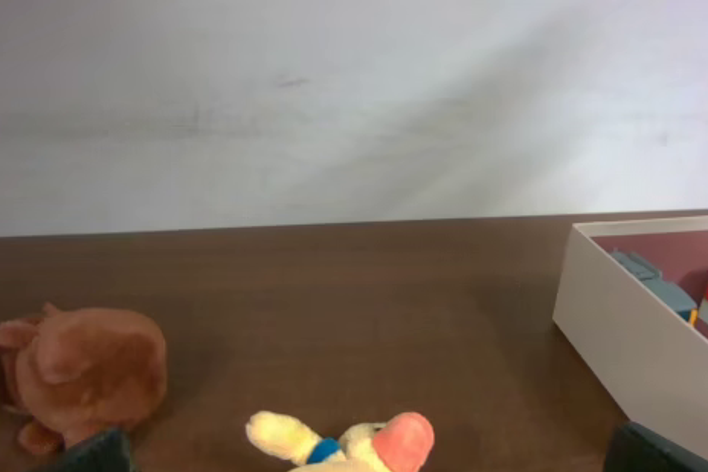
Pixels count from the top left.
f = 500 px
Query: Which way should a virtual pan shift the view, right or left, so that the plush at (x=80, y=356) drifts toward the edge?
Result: right
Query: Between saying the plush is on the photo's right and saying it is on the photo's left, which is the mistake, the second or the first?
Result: the first
